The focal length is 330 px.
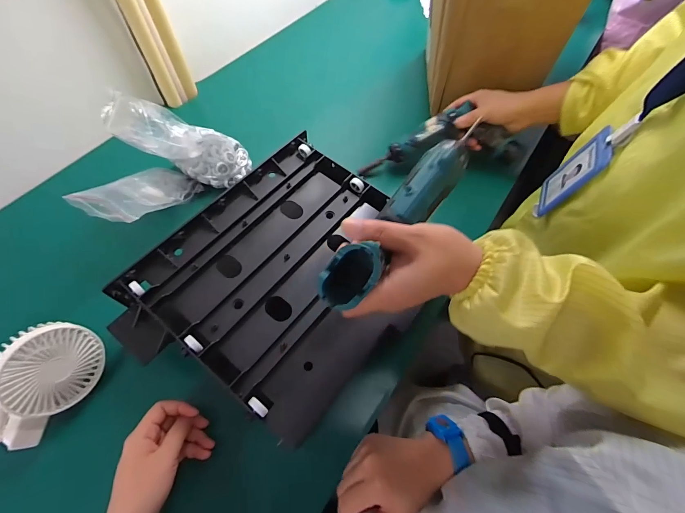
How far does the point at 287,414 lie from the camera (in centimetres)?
34.7

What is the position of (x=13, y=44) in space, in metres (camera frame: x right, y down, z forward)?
(-0.535, -0.344, 0.533)

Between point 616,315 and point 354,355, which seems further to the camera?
point 354,355

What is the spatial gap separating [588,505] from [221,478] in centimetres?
37.2

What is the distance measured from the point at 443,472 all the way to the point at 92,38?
0.867m

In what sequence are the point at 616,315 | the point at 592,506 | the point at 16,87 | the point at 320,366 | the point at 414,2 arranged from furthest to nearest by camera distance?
the point at 414,2 > the point at 16,87 > the point at 320,366 > the point at 616,315 > the point at 592,506

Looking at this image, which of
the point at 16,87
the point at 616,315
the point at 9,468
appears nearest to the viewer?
the point at 616,315

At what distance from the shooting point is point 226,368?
36.6 cm

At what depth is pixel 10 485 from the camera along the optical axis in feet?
1.334

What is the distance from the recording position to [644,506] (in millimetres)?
191

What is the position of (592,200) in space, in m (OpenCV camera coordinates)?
(0.279, -0.062, 0.366)

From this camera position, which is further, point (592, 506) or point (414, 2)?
point (414, 2)

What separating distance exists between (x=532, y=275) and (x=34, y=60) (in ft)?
2.707

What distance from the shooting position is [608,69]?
496 mm

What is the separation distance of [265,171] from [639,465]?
483 mm

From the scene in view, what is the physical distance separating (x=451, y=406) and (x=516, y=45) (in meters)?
0.646

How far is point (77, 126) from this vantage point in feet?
2.207

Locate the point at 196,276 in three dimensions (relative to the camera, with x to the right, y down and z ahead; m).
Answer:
(-0.181, 0.025, 0.406)

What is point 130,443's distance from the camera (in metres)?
0.344

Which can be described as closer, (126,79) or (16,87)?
(16,87)

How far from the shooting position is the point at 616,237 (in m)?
0.334

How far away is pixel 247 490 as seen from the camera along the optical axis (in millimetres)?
390

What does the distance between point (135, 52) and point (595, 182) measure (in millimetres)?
794
